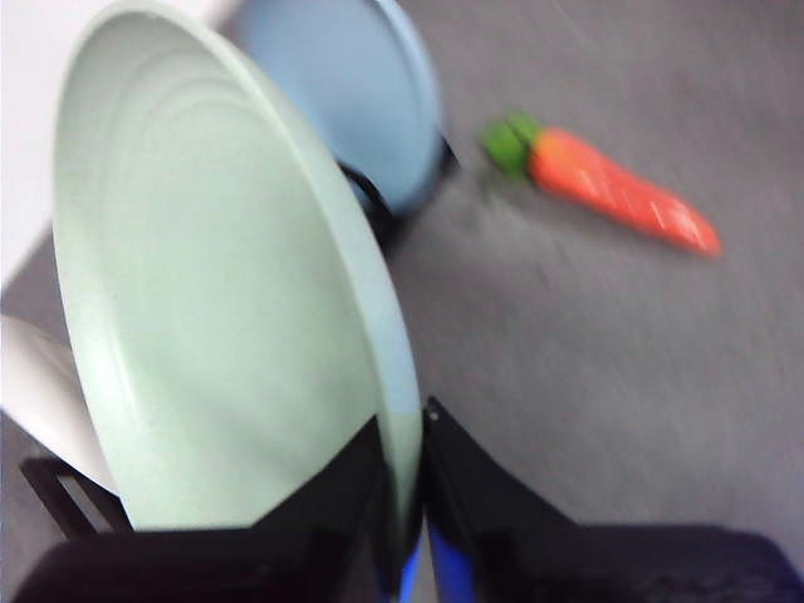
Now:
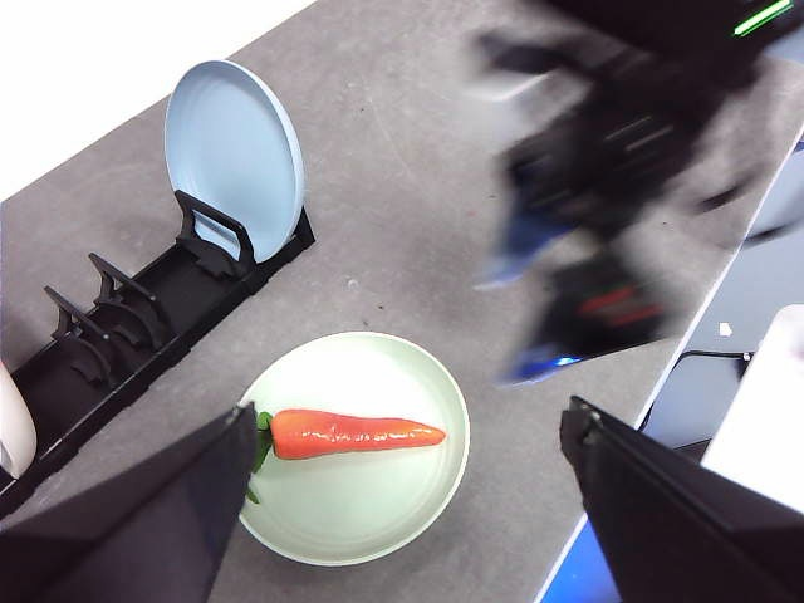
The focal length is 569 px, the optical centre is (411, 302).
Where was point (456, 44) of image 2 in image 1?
out of view
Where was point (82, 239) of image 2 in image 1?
hidden
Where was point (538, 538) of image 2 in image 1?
out of view
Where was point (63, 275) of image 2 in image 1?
hidden
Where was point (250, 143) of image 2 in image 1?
[353, 47]
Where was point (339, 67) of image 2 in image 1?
out of view
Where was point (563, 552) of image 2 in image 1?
out of view
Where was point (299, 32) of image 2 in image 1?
out of view
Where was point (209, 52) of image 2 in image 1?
out of view
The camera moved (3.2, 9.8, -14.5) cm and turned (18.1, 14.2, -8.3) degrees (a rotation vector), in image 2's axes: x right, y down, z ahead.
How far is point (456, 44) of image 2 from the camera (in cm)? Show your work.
Match in image 1: out of view, so can't triangulate
Estimated depth ≈ 85.4 cm
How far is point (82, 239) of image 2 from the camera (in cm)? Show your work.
Match in image 1: hidden, so can't triangulate
Estimated depth ≈ 68.6 cm
